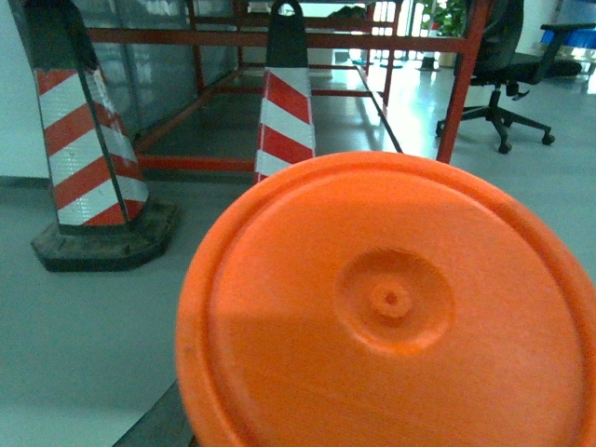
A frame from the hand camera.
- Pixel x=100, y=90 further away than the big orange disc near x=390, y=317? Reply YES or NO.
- YES
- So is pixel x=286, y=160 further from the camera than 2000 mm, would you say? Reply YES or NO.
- NO
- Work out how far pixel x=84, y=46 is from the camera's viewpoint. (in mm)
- 902 mm
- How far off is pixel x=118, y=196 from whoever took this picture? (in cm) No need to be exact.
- 102 cm
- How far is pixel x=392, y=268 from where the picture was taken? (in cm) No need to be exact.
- 8 cm
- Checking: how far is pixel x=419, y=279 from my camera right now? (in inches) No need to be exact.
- 3 in
